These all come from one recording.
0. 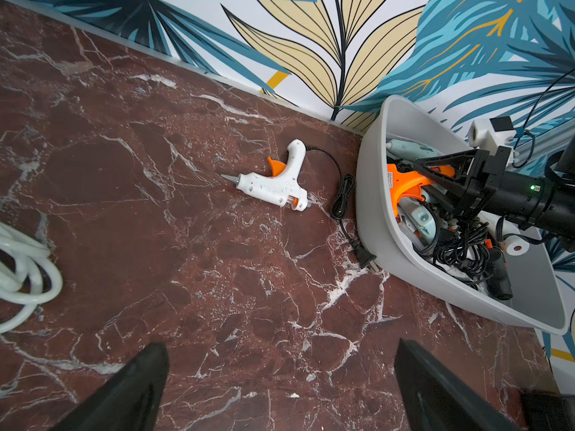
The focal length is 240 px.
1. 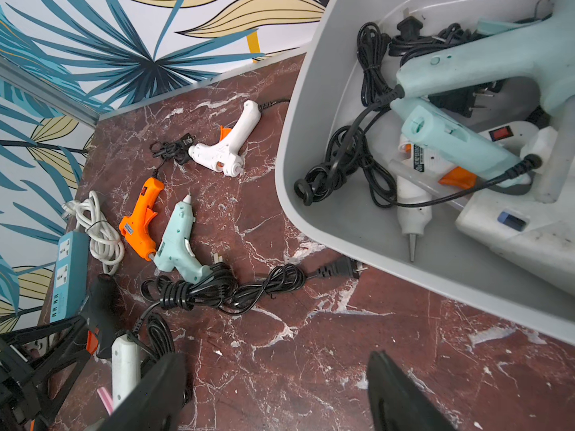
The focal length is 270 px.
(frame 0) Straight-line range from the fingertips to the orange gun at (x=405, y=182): thirty-seven centimetres.
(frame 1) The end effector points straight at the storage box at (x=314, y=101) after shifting four centimetres right and six centimetres up.
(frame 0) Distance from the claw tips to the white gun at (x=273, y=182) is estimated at twenty-five centimetres.
